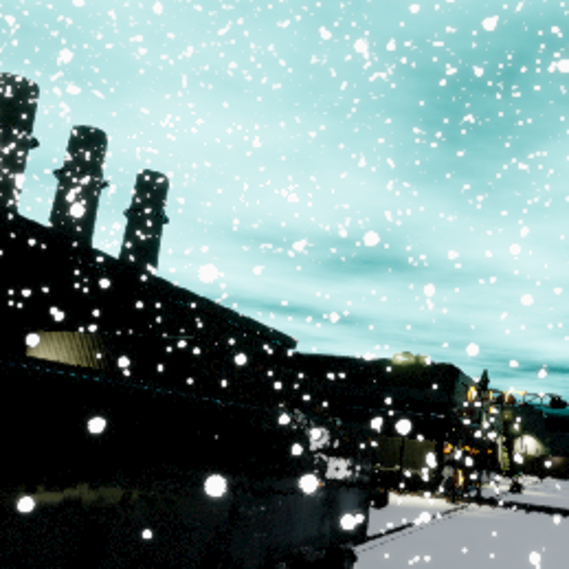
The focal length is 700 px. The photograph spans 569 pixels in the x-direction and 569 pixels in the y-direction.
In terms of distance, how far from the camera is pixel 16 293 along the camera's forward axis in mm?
29961

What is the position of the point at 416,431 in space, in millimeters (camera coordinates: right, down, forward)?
(11755, 12971, 59728)

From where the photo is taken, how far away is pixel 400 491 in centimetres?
5234

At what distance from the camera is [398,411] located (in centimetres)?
5947

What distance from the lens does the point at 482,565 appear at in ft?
75.3

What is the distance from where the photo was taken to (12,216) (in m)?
27.3

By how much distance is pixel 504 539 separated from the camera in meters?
30.9

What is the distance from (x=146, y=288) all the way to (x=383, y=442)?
27.1 m

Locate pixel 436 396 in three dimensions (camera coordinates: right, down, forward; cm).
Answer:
(1351, 998, 5979)

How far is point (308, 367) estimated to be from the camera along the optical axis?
65.1 m

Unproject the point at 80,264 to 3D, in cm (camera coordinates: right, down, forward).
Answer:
(-894, -76, 3329)

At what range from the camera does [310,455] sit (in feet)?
45.2

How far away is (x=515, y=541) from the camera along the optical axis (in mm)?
30487
